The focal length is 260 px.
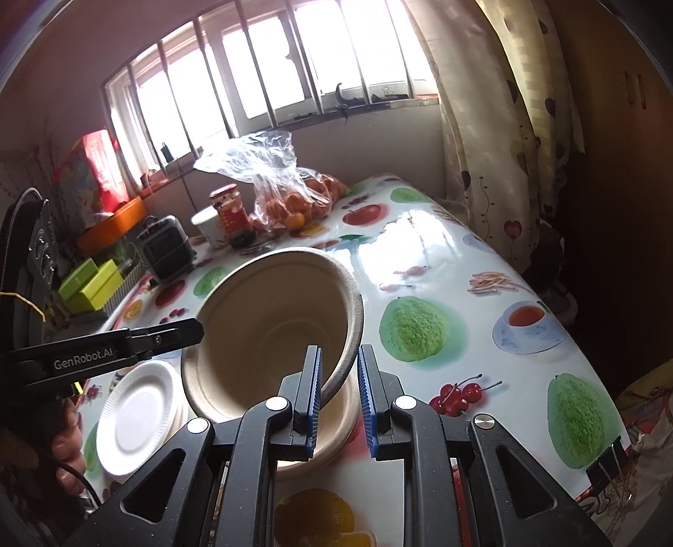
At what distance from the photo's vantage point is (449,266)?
0.315 metres

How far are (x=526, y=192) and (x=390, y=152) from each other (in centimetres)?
41.5

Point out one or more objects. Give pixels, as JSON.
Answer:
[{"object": "barred window", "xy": [269, 76]}]

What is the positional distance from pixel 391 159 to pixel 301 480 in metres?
0.774

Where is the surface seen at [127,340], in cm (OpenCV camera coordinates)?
(-10.2, 2.6, 9.4)

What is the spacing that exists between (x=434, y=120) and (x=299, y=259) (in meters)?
0.726

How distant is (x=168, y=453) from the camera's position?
0.049 metres

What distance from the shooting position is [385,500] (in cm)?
13.8

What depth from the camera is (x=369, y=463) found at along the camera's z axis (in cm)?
16.6

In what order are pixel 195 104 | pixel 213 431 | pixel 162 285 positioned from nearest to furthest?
pixel 213 431 → pixel 162 285 → pixel 195 104

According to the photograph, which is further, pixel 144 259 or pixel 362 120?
pixel 362 120

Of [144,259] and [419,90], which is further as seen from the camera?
[419,90]

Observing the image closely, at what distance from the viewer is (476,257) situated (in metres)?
0.309

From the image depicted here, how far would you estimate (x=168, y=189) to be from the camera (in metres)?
0.708

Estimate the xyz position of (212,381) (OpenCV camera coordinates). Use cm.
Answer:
(-8.2, 6.3, 15.0)

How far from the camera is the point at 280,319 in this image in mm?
193

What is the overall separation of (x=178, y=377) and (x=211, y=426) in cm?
25.5

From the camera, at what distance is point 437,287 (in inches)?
11.55
